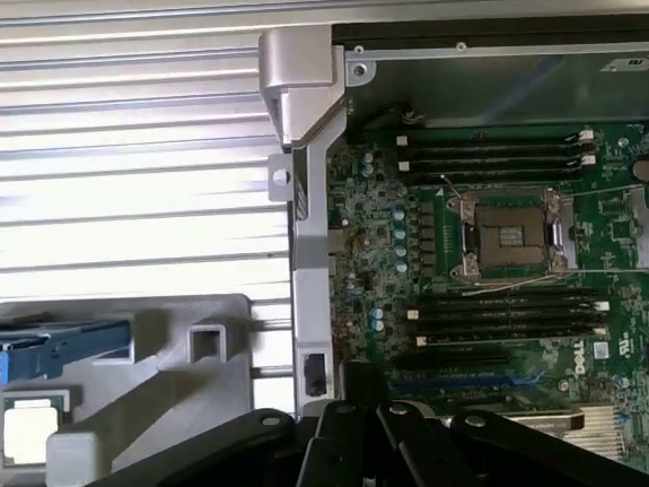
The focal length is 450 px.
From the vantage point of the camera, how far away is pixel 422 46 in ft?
0.70

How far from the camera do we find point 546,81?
26.4cm

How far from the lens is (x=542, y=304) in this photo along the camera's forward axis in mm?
348

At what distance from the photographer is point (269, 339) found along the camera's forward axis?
0.38m

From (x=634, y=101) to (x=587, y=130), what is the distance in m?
0.04

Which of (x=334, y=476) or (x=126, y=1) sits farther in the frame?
(x=126, y=1)

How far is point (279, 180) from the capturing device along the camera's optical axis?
9.03 inches

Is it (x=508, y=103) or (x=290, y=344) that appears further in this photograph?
(x=290, y=344)

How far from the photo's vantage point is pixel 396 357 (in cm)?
35.4

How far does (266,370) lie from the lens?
37.5 centimetres

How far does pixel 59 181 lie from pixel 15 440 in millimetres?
213

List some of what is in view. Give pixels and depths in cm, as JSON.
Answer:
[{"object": "disk", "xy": [46, 354], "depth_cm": 23.7}]

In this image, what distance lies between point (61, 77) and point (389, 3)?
0.30 meters

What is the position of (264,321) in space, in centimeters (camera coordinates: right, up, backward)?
(-5.1, -6.6, -37.7)

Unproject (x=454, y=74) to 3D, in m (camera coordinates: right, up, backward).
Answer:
(0.071, 0.093, -0.243)

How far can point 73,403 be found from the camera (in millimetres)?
366

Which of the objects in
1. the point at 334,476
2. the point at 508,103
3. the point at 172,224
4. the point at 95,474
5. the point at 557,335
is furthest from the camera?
the point at 172,224

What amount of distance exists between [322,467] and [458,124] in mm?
330
